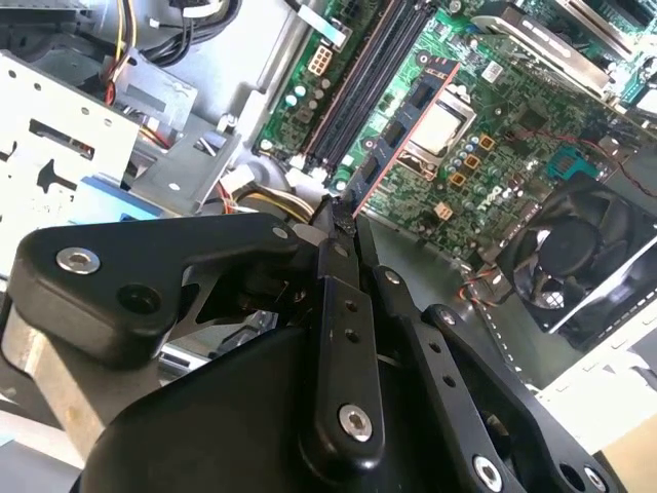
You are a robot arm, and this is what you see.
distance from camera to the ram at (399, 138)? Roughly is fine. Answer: 16 cm.
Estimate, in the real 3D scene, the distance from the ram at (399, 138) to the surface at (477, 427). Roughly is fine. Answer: 11 cm.
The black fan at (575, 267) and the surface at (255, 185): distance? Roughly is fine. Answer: 25 cm.
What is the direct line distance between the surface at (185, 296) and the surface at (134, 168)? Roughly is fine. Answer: 17 cm.
